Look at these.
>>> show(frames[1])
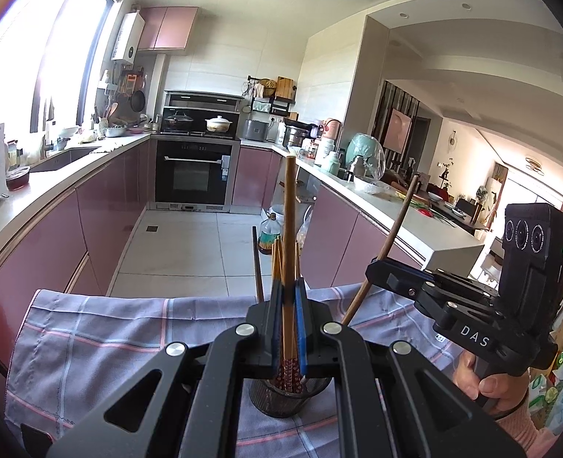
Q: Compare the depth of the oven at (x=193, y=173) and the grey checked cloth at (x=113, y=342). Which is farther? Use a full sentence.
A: Out of the oven at (x=193, y=173) and the grey checked cloth at (x=113, y=342), the one further from the camera is the oven.
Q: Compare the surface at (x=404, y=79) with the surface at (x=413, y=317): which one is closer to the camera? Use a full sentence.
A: When the surface at (x=404, y=79) and the surface at (x=413, y=317) are compared by distance to the camera, the closer is the surface at (x=413, y=317).
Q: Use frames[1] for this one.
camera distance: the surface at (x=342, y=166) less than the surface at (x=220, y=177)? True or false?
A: True
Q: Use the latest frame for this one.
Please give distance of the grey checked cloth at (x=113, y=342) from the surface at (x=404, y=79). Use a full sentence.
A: Going straight from the grey checked cloth at (x=113, y=342) to the surface at (x=404, y=79) covers 3.68m.
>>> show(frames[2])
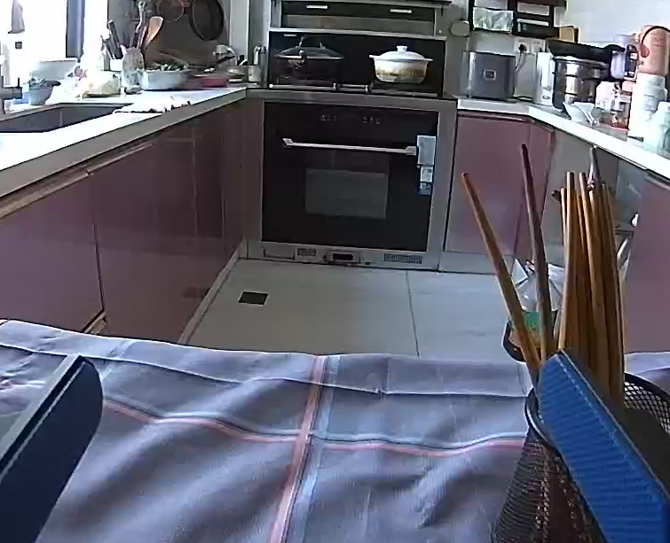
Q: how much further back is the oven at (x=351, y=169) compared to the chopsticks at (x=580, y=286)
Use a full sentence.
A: The additional distance from the camera to the oven at (x=351, y=169), beyond the chopsticks at (x=580, y=286), is 2.09m.
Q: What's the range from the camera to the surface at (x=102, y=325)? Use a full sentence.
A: The distance between the lens and the surface at (x=102, y=325) is 1.11m.
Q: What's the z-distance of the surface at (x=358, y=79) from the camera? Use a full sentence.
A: The range from the camera to the surface at (x=358, y=79) is 2.47m.
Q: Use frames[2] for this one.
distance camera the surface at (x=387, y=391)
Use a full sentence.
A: In camera coordinates, the surface at (x=387, y=391) has a depth of 0.42m.
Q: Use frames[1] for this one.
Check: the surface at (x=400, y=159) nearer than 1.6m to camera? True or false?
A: False
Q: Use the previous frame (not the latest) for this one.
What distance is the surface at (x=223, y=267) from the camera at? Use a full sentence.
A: The camera's distance to the surface at (x=223, y=267) comes out to 1.63m.
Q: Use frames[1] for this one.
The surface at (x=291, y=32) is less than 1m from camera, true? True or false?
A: False
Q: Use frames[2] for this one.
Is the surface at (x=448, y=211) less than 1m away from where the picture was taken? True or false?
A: False
